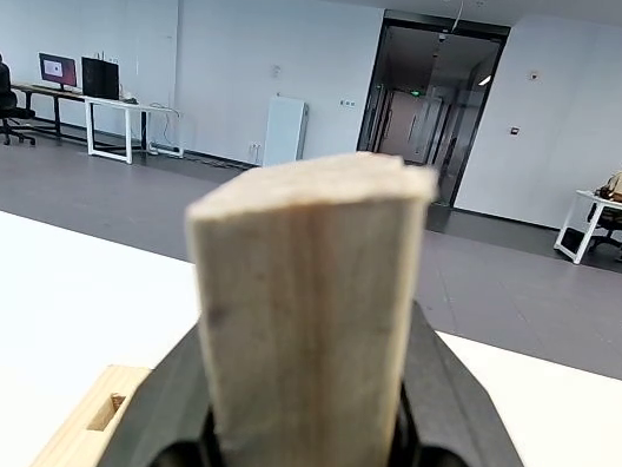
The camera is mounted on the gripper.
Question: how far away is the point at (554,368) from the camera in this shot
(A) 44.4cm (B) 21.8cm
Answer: A

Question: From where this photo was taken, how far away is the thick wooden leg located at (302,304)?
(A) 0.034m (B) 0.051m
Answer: B

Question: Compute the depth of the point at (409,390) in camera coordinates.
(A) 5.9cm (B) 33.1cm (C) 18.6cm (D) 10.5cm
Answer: A

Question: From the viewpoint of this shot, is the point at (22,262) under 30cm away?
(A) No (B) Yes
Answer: A

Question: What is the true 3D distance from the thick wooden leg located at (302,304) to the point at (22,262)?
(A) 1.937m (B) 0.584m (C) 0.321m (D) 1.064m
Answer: B

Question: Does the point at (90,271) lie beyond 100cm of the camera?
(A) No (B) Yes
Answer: A

